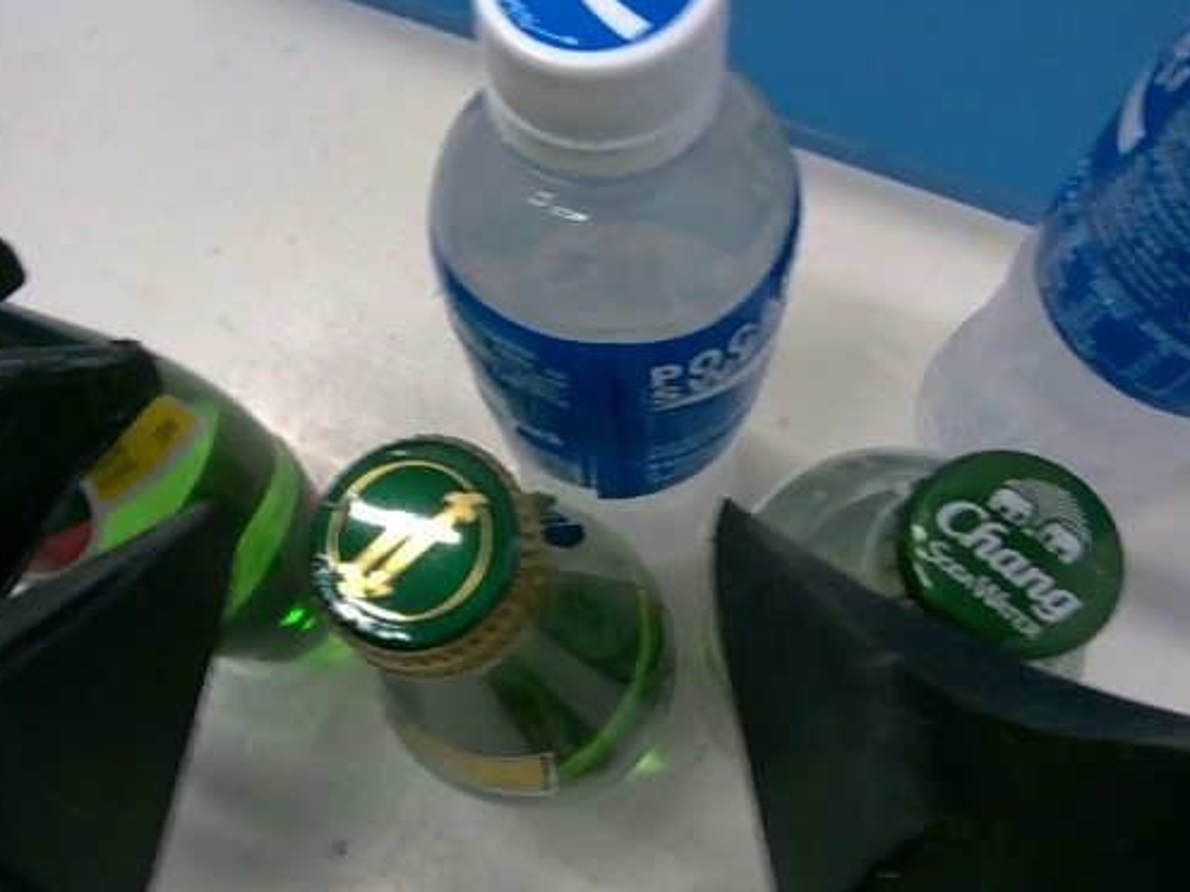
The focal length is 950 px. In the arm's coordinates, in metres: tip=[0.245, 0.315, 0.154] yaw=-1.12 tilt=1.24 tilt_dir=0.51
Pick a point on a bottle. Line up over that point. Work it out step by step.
Bottle: pixel (507, 615)
Spot straight below the gripper: (468, 529)
Gap right in the image ≈ 0.012 m
Gap up in the image ≈ -0.018 m
Image right, in the arm's axes = (cos(yaw), sin(yaw)) = (cos(-1.12), sin(-1.12)) = (0.436, -0.900)
Image up, in the arm's axes = (-sin(yaw), cos(yaw)) = (0.900, 0.436)
Move = gap right × image right + gap up × image up = 0.012 × (0.436, -0.900) + (-0.018) × (0.900, 0.436) = (-0.011, -0.019) m
Target = tip + move = (0.245, 0.315) + (-0.011, -0.019) = (0.234, 0.296) m
Distance to move = √((-0.011)² + (-0.019)²) = 0.022 m
Lined up before the move (within 0.02 m)? 0.022 ≥ 0.02, so no
